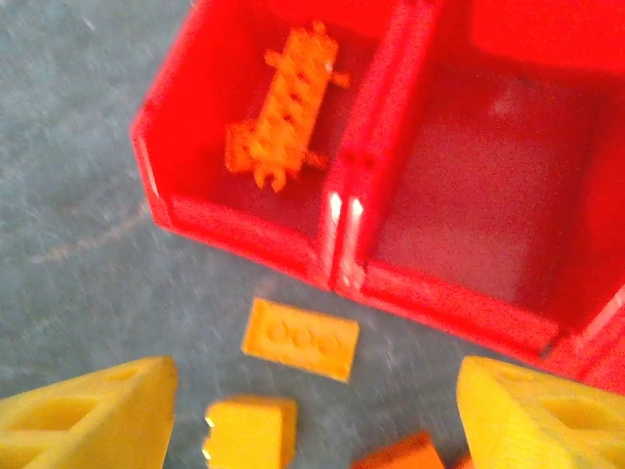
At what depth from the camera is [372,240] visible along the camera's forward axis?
0.210m

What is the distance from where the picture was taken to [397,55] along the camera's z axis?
0.589ft

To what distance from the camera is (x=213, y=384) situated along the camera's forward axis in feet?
0.777

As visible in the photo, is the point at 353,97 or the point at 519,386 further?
the point at 353,97

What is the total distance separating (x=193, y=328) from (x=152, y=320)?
31 mm

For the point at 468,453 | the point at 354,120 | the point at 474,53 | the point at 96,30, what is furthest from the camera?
the point at 96,30

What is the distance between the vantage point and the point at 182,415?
23.6cm

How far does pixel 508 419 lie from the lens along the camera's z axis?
71mm

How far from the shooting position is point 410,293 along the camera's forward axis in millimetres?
188

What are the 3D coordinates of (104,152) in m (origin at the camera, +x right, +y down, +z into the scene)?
(-0.167, -0.062, 0.298)

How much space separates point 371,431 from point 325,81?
21.4 centimetres

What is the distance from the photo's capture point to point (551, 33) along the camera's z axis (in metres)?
0.202

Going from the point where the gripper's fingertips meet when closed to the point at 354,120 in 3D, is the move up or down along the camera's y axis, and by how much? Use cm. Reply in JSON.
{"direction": "up", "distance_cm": 8.6}

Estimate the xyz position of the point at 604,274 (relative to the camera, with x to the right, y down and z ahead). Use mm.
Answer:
(120, 18, 158)

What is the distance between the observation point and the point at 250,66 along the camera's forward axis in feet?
0.861

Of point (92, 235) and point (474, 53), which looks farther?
point (92, 235)

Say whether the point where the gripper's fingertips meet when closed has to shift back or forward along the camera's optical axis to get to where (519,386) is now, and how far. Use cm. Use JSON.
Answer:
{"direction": "back", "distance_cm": 2.0}

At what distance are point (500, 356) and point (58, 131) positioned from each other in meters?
0.366

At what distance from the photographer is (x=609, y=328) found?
0.151 metres

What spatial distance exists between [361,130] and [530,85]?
142mm

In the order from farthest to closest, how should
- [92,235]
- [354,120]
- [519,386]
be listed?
[92,235]
[354,120]
[519,386]

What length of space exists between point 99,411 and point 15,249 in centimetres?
30.1

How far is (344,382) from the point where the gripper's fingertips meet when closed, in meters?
0.140

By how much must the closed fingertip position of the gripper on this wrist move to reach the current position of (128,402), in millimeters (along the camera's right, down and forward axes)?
(-35, -3, -23)

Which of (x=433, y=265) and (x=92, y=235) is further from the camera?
(x=92, y=235)

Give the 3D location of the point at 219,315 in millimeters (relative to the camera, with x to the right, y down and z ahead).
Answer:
(-63, 54, 247)

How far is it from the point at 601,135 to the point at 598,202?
51 mm
